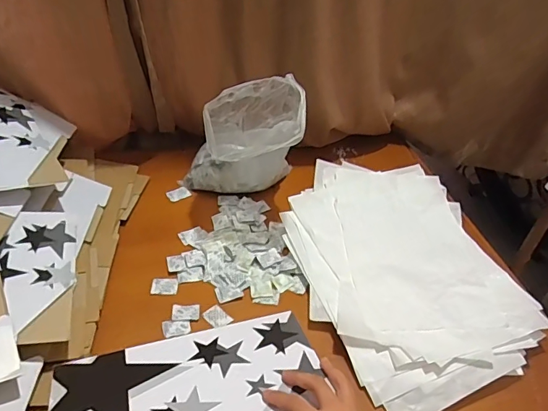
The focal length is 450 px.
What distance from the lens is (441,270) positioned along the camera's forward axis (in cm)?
74.2

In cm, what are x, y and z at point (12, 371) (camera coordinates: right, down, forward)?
(-30.0, 19.0, 51.4)

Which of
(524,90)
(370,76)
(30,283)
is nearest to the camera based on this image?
(30,283)

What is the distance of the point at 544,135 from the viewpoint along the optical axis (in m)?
1.080

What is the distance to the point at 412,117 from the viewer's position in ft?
3.223

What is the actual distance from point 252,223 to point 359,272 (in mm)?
210

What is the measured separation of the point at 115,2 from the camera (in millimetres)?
699

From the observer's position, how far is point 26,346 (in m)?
0.547

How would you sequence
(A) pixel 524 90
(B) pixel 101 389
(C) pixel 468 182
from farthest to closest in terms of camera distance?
(C) pixel 468 182
(A) pixel 524 90
(B) pixel 101 389

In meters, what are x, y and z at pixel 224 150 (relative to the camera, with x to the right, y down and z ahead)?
(-0.079, -0.088, 0.712)

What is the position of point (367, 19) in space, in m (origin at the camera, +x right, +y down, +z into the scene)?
(0.169, -0.338, 0.813)

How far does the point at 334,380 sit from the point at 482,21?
747 mm

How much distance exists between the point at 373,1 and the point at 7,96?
26.32 inches

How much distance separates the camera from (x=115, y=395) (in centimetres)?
45.7

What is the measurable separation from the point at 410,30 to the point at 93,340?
77.9 cm

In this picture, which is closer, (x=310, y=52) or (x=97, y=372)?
(x=97, y=372)

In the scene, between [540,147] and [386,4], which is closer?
[386,4]

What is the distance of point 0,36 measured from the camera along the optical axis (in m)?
0.702

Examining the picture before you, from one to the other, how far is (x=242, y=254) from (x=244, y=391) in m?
0.299

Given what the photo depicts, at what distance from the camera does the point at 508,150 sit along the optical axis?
1116 mm

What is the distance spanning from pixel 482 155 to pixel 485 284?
1.802 feet

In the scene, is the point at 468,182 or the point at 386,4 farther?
the point at 468,182

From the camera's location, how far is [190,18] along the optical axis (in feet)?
2.544
